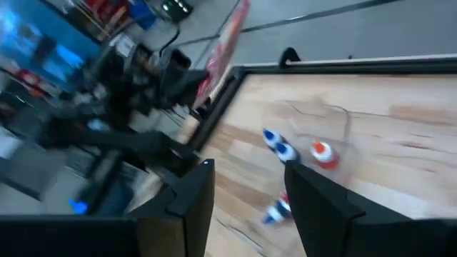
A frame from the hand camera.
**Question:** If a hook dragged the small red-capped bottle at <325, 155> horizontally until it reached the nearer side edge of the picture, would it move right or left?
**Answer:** Right.

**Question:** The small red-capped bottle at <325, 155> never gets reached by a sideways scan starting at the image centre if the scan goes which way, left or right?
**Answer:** Left.

